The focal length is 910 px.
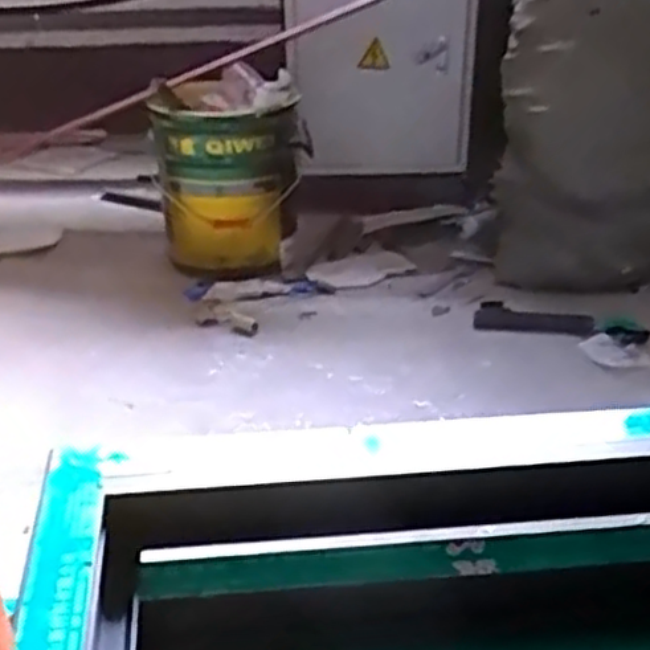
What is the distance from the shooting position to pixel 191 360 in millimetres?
1568

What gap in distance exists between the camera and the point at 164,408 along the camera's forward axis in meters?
1.408

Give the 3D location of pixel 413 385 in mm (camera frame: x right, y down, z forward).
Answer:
(144, 102, 1498)

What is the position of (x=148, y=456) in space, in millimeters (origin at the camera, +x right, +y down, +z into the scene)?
(-261, 194, 1320)

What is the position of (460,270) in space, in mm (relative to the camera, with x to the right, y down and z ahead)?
(278, -107, 1935)

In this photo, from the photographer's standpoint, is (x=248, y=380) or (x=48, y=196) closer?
(x=248, y=380)

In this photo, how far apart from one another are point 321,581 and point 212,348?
3.126ft

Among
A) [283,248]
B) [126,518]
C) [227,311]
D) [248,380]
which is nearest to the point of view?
[126,518]

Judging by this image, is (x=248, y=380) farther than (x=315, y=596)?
Yes

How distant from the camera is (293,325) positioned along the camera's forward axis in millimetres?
1709

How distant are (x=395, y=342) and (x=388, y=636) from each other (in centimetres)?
97.3

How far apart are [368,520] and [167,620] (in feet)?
0.569

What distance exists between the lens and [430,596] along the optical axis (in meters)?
0.672

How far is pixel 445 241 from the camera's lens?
6.953 ft

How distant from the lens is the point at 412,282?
1874 mm

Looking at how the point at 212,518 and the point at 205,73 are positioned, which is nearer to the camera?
the point at 212,518

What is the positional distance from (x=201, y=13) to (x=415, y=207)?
0.724 m

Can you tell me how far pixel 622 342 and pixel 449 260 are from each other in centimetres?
53.9

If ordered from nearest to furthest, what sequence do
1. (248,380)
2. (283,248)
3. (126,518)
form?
(126,518), (248,380), (283,248)

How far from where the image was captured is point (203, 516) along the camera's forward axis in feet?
2.180

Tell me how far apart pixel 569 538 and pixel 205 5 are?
6.378 feet

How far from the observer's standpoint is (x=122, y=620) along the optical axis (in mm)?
605

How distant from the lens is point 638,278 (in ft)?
5.864
